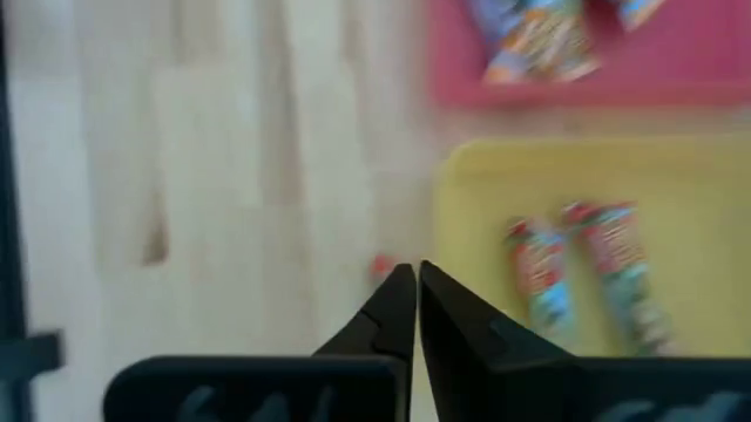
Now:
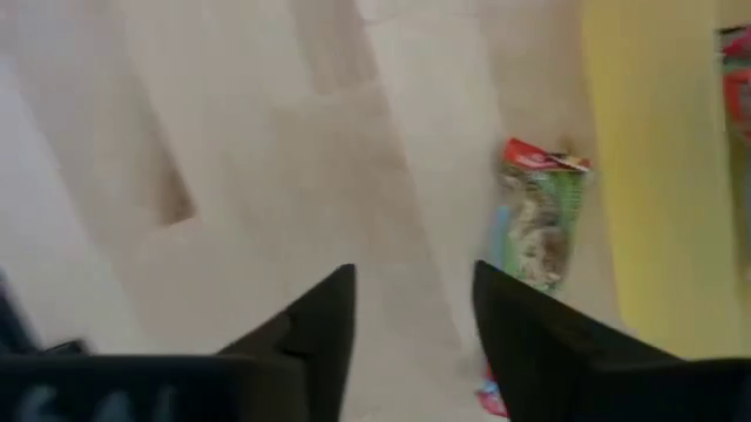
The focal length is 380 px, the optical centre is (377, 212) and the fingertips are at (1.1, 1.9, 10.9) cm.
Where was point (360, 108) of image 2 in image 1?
[288, 218]
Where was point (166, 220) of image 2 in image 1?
[146, 258]
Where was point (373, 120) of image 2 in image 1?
[295, 227]
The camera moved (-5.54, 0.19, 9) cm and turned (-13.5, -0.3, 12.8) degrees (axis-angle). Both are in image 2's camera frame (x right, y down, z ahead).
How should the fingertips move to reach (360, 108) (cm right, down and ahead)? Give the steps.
In image 1: (288, 218)
Lens distortion: small
Without the rotation = (288, 218) rotated by (13.5, 0.3, -12.8) degrees = (282, 148)
Disparity in x = 282 - 360 = -78 px
Pixels from centre = 282 - 377 = -95 px
Depth = (focal length × move right - pixels from centre × move ahead) / disparity = (380 × (-5.54) - (-95) × 9) / (-78) = (-2105.2 - (-855)) / (-78) = -1250.2 / (-78) = 16.0 cm
Right of the camera = (x - centre x) × depth / focal length = (360 - 377) × 16.0 / 380 = -0.7 cm
Down from the camera = (y - centre y) × depth / focal length = (108 - 212) × 16.0 / 380 = -4.4 cm
Offset = (right, down, depth) - fingertips = (-0.7, -4.4, 16.0) - (1.1, 1.9, 10.9) = (-1.8, -6.3, 5.1) cm
If I closed now, would that point be between the fingertips? no
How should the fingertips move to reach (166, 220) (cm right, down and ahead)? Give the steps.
In image 1: (146, 258)
Lens distortion: small
Without the rotation = (146, 258) rotated by (13.5, 0.3, -12.8) degrees = (158, 218)
Disparity in x = 158 - 166 = -8 px, too small to triangulate
Depth ≈ 16.5 cm
Right of the camera = (x - centre x) × depth / focal length = (166 - 377) × 16.5 / 380 = -9.2 cm
Down from the camera = (y - centre y) × depth / focal length = (220 - 212) × 16.5 / 380 = 0.3 cm
Offset = (right, down, depth) - fingertips = (-9.2, 0.3, 16.5) - (1.1, 1.9, 10.9) = (-10.3, -1.6, 5.6) cm
If I closed now, would that point be between the fingertips? no
